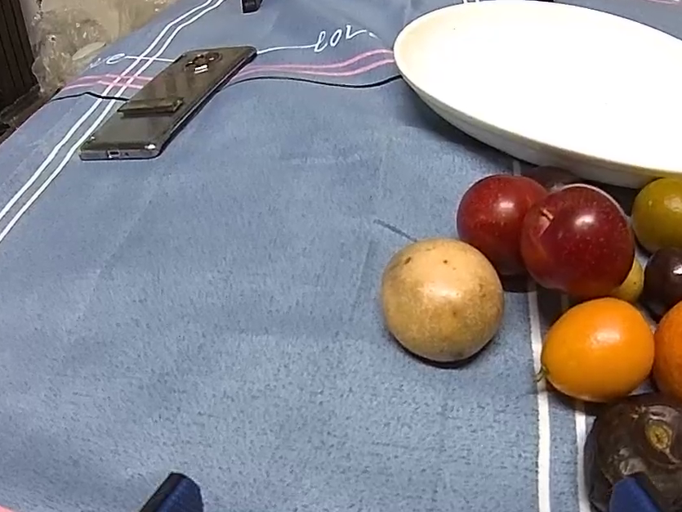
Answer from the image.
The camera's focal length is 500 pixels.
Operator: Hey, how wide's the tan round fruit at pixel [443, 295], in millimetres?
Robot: About 41 mm, judging by the image.
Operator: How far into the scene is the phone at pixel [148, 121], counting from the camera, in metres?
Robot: 0.287 m, roughly.
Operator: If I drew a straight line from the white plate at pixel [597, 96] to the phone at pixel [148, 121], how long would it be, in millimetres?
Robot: I get 304 mm.
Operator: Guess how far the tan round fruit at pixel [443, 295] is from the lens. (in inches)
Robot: Approximately 6.4 in.
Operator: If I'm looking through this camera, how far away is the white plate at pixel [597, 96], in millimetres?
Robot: That's 295 mm.
